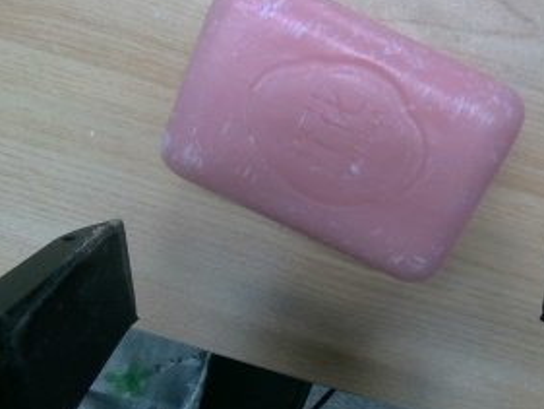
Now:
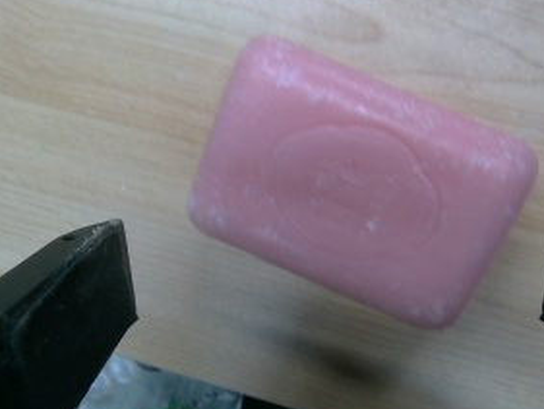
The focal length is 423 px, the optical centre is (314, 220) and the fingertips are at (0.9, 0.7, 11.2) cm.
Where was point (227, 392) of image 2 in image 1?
[193, 357]
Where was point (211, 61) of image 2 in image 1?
out of view
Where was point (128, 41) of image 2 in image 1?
out of view
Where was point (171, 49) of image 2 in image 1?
out of view
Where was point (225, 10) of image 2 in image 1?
out of view
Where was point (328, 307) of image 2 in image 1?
[305, 257]
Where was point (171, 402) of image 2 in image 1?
[132, 364]
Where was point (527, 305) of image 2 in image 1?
[505, 264]
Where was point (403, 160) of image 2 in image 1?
[390, 101]
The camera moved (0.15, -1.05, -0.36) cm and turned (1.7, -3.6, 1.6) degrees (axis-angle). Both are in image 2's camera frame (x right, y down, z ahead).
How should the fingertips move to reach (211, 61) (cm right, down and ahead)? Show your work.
In image 1: out of view, so can't triangulate
Depth by eye: about 12.7 cm
Right of the camera = (x - centre x) * depth / focal length = (211 - 314) * 12.7 / 423 = -3.1 cm
Down from the camera = (y - centre y) * depth / focal length = (61 - 220) * 12.7 / 423 = -4.8 cm
From the fingertips = (right, down, depth) - fingertips = (-3.1, -4.8, 12.7) - (0.9, 0.7, 11.2) = (-4.0, -5.5, 1.5) cm
Between the fingers? no
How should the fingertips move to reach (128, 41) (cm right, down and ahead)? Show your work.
In image 1: out of view, so can't triangulate
Depth by eye: about 12.9 cm
Right of the camera = (x - centre x) * depth / focal length = (128 - 314) * 12.9 / 423 = -5.7 cm
Down from the camera = (y - centre y) * depth / focal length = (41 - 220) * 12.9 / 423 = -5.5 cm
From the fingertips = (right, down, depth) - fingertips = (-5.7, -5.5, 12.9) - (0.9, 0.7, 11.2) = (-6.6, -6.2, 1.7) cm
Between the fingers? no
